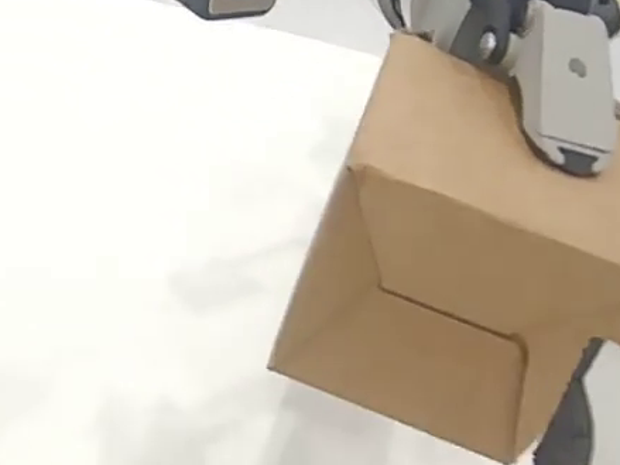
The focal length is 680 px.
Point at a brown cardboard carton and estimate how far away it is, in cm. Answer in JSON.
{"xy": [462, 272], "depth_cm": 16.1}
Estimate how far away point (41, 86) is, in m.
0.48
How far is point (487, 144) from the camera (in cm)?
17.0
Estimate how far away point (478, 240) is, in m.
0.15
